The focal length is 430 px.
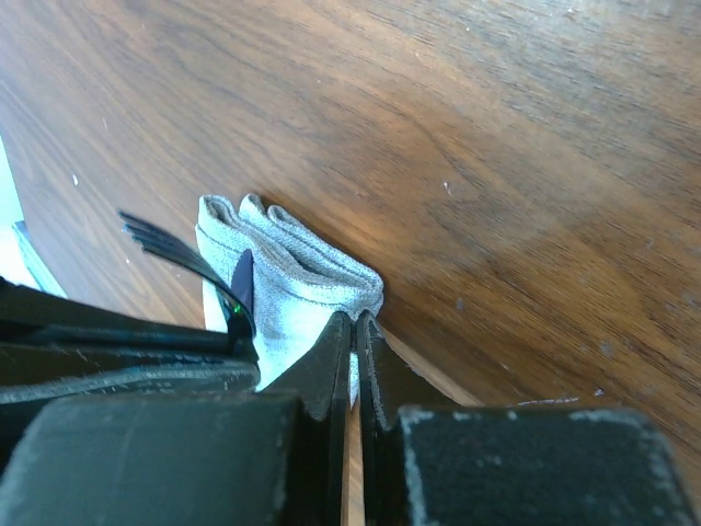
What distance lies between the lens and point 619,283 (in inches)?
3.80

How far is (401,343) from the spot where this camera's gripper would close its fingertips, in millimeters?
18

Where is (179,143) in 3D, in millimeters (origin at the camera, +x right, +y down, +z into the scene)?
(-88, -62, 209)

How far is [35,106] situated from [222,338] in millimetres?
333

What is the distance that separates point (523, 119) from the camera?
0.099 m

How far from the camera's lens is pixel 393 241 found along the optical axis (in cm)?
13.8

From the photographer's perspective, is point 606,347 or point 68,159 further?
point 68,159

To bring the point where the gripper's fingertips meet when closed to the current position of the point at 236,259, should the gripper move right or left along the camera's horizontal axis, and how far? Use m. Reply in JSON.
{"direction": "left", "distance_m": 0.047}

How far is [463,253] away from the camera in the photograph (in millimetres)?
122

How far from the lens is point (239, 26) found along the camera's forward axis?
0.152 m

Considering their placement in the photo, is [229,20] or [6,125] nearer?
[229,20]

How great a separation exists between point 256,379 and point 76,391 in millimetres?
59

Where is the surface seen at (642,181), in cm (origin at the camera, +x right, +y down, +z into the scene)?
(5.8, -1.8, 8.7)

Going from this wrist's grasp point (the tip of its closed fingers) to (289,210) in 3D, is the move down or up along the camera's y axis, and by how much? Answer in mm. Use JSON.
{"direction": "up", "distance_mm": 41}

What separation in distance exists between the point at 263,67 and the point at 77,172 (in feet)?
0.857

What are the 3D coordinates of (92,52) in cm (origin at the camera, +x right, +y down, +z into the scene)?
(-15.2, -12.4, 24.2)

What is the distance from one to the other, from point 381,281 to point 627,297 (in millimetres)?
72

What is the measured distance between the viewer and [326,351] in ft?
0.342

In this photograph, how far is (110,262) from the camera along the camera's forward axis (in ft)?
1.163

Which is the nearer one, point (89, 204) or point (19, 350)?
point (19, 350)

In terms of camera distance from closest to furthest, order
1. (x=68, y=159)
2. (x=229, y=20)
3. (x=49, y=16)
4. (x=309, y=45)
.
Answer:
1. (x=309, y=45)
2. (x=229, y=20)
3. (x=49, y=16)
4. (x=68, y=159)

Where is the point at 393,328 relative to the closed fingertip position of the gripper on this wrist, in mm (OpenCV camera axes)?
(13, 3, 2)

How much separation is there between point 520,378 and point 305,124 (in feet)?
0.348

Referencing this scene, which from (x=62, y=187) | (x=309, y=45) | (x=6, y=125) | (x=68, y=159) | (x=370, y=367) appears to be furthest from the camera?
(x=6, y=125)

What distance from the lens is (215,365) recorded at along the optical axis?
14.6 cm

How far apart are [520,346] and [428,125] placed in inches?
2.59

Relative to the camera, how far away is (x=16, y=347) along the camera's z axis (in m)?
0.111
